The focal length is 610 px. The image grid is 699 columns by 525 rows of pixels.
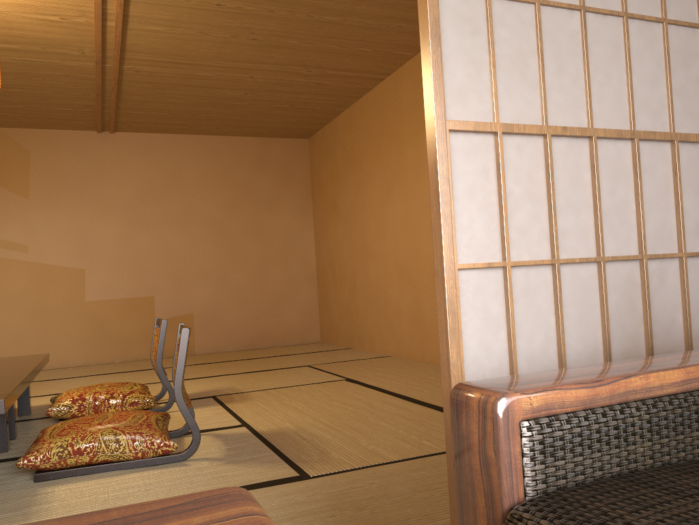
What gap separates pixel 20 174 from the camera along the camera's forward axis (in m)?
6.23

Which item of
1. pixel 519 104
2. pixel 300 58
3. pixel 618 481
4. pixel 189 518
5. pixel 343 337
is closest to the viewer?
pixel 189 518

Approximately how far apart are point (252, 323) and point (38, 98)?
319 cm

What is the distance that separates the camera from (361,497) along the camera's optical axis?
194 centimetres

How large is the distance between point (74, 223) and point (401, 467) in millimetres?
5353

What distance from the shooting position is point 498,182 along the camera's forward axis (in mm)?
1310

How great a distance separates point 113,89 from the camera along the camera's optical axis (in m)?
5.19

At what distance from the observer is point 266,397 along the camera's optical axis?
3844 millimetres

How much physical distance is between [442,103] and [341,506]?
4.11 ft

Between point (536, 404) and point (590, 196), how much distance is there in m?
2.30

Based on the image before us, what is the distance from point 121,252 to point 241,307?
1.45 m

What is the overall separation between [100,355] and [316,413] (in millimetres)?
4022

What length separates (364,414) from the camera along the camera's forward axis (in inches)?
125

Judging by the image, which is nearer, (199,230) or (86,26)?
(86,26)

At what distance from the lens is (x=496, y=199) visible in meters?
2.60

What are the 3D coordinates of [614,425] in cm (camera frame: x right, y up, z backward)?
(37, -21, -85)

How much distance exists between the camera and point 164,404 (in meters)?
3.82

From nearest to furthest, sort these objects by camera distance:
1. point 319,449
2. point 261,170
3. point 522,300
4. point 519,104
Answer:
point 319,449
point 522,300
point 519,104
point 261,170

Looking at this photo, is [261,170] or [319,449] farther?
[261,170]

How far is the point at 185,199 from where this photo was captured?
6850 mm

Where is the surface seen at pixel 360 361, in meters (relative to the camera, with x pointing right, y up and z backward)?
(0.09, -0.77, -5.33)

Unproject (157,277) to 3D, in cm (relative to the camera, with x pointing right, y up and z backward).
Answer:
(-213, -3, -670)
